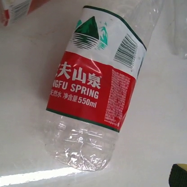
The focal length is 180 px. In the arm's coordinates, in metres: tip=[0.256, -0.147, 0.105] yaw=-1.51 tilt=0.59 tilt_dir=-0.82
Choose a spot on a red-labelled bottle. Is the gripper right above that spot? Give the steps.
Red-labelled bottle: pixel (92, 98)
Going straight down, the gripper lands at: (40, 137)
Gap right in the picture ≈ 0.029 m
Gap up in the picture ≈ 0.037 m
Picture right, in the arm's axes = (cos(yaw), sin(yaw)) = (cos(-1.51), sin(-1.51)) = (0.061, -0.998)
Picture up, in the arm's axes = (-sin(yaw), cos(yaw)) = (0.998, 0.061)
Move = gap right × picture right + gap up × picture up = 0.029 × (0.061, -0.998) + 0.037 × (0.998, 0.061) = (0.039, -0.027) m
Target = tip + move = (0.256, -0.147) + (0.039, -0.027) = (0.295, -0.174) m
Distance to move = √(0.039² + (-0.027)²) = 0.047 m
Lined up (within 0.02 m)? 0.047 ≥ 0.02, so no
